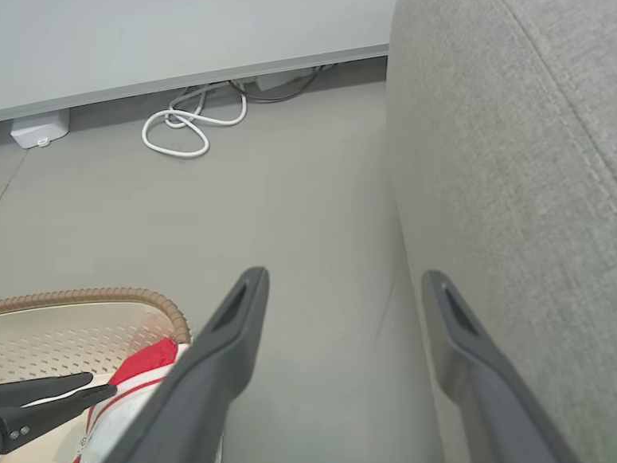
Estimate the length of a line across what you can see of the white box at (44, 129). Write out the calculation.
Actual size ≈ 10.1 cm
Edges: (11, 136), (68, 124)
Size in pixels = √((68 − 11)² + (136 − 124)²) = 58 px
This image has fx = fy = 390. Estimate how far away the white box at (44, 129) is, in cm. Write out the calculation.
Depth = focal length × actual size / size in pixels = 390 × 10.1 / 58 = 67.9 cm
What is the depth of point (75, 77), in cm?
62.0
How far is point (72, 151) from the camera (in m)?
0.685
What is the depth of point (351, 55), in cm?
65.1
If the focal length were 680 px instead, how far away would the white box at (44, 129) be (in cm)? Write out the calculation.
Depth = focal length × actual size / size in pixels = 680 × 10.1 / 58 = 118.4 cm
